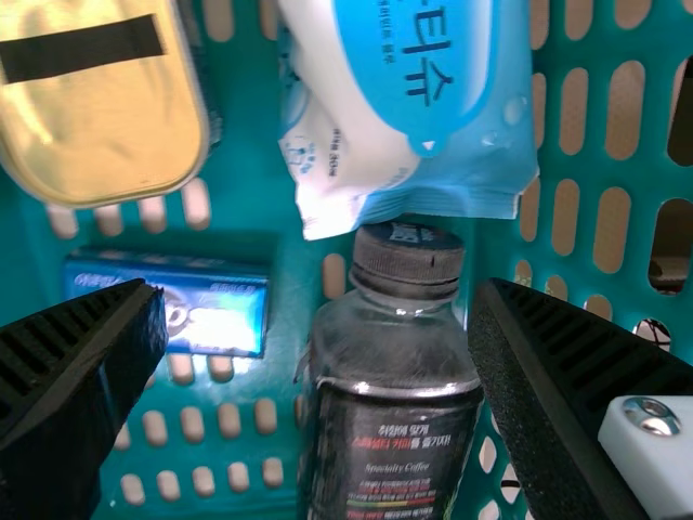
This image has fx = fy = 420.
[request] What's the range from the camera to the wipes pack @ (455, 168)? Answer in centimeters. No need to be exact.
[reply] I'd say 14 cm.
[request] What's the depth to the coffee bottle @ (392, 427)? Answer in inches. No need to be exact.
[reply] Looks like 6 in.
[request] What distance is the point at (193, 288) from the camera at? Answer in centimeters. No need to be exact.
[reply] It's roughly 16 cm from the lens.
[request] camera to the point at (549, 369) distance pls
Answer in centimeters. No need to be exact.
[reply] 8 cm, roughly.
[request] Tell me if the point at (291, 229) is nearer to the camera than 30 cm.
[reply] Yes
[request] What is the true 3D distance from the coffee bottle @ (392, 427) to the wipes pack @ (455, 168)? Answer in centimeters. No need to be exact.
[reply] Roughly 9 cm.
